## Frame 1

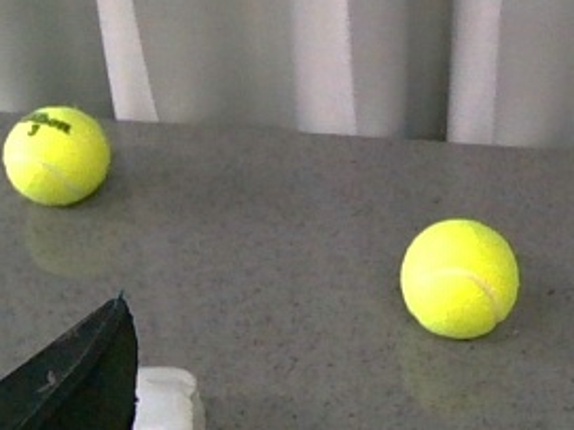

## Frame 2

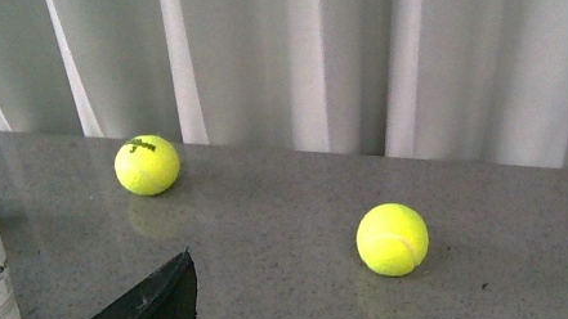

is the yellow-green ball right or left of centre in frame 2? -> left
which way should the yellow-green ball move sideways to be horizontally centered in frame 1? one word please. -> left
